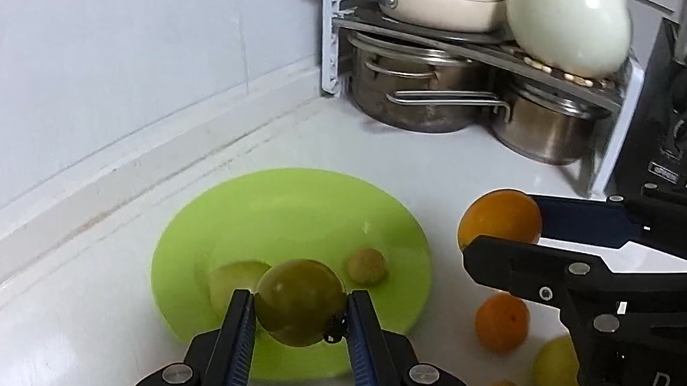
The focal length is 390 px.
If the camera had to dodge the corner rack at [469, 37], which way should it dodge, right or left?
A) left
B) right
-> A)
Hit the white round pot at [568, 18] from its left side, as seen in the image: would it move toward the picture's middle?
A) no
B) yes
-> A)
